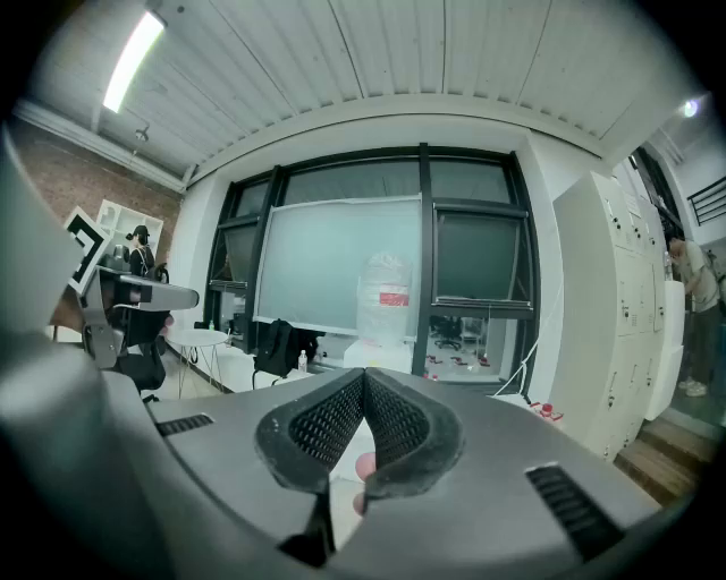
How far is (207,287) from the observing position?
1781 millimetres

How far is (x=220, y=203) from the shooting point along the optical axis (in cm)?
186.5

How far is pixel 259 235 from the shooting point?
1.63 metres

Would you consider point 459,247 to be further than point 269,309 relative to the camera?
No

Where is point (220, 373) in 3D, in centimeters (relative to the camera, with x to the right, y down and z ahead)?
(-139.1, 86.4, 125.4)

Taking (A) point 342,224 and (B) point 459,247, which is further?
(A) point 342,224

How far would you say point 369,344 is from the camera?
30.14 inches

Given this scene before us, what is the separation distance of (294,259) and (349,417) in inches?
65.73

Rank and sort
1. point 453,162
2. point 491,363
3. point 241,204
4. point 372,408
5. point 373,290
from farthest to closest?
point 241,204
point 453,162
point 491,363
point 373,290
point 372,408

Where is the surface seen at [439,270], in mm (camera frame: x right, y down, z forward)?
(590, -110, 1281)

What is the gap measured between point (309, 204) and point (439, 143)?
4.675 ft

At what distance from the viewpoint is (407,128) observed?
46.84 inches

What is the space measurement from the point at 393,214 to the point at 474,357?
54.81 inches

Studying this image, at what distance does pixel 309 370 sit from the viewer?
136.7 cm

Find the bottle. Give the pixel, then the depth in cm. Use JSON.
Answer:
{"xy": [386, 300], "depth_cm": 74.8}

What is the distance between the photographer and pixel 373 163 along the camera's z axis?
1.56 meters

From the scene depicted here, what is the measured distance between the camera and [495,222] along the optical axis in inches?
47.97

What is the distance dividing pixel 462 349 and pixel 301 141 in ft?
8.12
